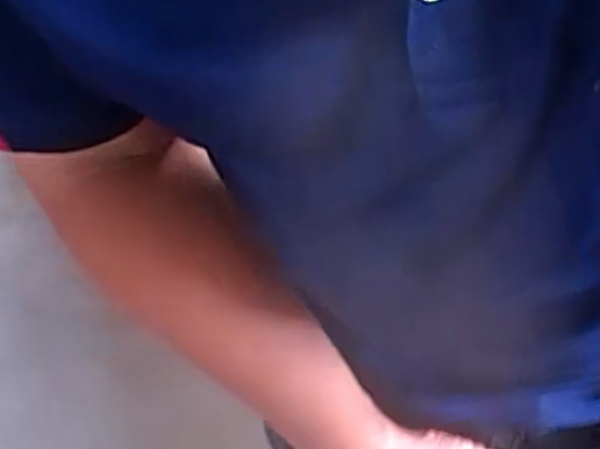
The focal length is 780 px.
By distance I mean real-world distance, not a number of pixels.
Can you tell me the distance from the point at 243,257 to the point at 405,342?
101 millimetres

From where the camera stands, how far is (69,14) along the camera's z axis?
0.262m

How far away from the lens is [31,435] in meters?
1.470

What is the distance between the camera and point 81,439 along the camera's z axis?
4.791 feet

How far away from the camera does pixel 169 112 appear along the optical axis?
11.63 inches

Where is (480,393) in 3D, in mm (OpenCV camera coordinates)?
(112, 105, 469)

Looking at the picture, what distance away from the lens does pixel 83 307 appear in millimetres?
1680

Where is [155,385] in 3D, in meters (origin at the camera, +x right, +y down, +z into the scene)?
(-0.274, 0.312, 1.515)

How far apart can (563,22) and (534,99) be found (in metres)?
0.024

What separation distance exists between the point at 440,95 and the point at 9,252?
5.551ft

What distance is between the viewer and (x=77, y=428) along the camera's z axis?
147.7cm

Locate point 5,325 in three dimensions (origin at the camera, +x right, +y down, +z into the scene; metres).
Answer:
(-0.589, 0.212, 1.660)

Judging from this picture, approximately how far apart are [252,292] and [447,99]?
22.8 cm

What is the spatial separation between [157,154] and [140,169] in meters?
0.012

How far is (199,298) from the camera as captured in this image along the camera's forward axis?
43.7cm

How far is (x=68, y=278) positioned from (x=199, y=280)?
136.9 centimetres

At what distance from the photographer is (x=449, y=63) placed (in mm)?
232

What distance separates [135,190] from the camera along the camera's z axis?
42.9 cm
